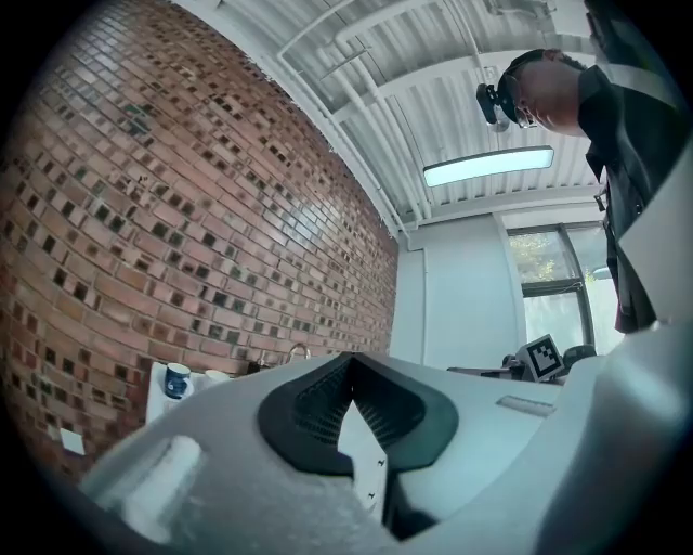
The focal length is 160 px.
How far off is the spot at x=455, y=230 from whoever took this picture? In metres, please. A rough figure will do. Return JSON.
Answer: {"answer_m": 1.8}
depth from camera for the spot at x=471, y=181
In metres, please. A rough figure will do. Return JSON.
Answer: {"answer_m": 1.5}
What's the z-distance of the spot at x=449, y=301 from the camera? In metres, please. A rough figure will do. Return JSON.
Answer: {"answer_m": 1.6}
Taking depth into account, what's the distance between the spot at x=455, y=230 and the spot at x=313, y=134? In metres, please. A rough figure will do. Return JSON.
Answer: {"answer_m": 1.9}
depth from camera for the spot at x=287, y=136
In metres, please. A rough figure will do. Return JSON.
Answer: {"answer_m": 0.8}
